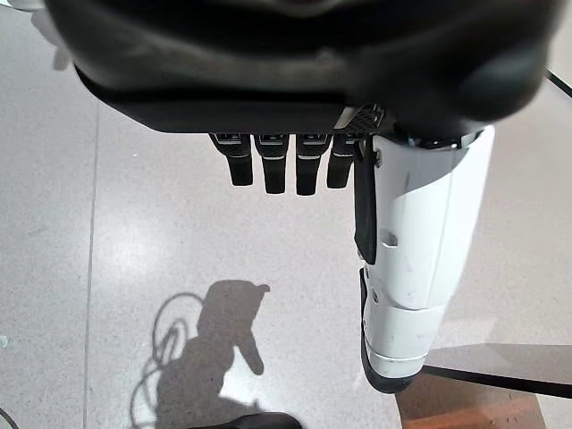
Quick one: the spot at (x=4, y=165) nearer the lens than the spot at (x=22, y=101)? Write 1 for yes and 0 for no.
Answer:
1
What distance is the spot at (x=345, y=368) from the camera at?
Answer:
50.7 cm
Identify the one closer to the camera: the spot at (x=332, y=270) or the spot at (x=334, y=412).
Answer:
the spot at (x=334, y=412)
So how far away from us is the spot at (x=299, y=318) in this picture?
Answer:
54.0 cm
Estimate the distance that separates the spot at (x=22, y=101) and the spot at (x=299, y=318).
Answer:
80.7 cm
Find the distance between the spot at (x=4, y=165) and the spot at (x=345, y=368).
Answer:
77.3 cm
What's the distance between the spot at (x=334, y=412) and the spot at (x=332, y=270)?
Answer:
24.4 cm
